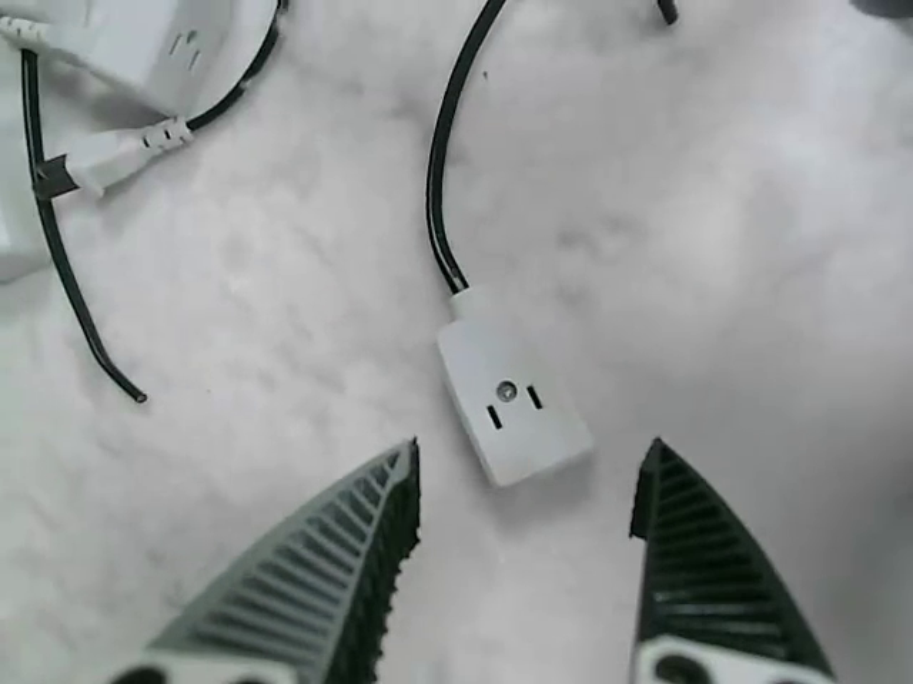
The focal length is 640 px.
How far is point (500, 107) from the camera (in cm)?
19.8
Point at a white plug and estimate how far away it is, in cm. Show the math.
Position in the image: (528, 431)
Edges: (458, 294), (547, 471)
Apparent size = √((547 - 458)² + (471 - 294)²) = 198 px
Real size ≈ 5.9 cm
Depth = focal length · real size / apparent size = 640 · 5.9 / 198 = 19.1 cm
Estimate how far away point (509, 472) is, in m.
0.179
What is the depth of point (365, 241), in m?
0.204
